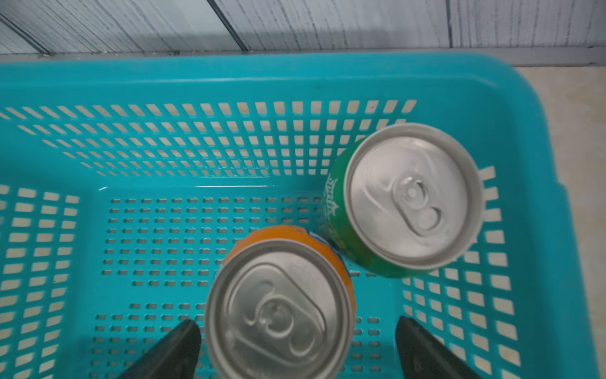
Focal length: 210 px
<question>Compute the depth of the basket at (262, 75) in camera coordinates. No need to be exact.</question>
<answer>Estimated at 0.11 m.</answer>
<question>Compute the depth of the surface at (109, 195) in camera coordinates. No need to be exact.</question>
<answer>Estimated at 0.21 m.</answer>
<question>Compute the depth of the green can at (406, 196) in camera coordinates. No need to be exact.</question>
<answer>Estimated at 0.08 m.</answer>
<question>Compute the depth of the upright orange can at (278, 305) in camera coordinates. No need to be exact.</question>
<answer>Estimated at 0.08 m.</answer>
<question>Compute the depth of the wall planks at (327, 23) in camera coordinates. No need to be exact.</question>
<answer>Estimated at 0.20 m.</answer>
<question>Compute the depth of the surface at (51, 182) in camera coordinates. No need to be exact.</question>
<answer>Estimated at 0.17 m.</answer>
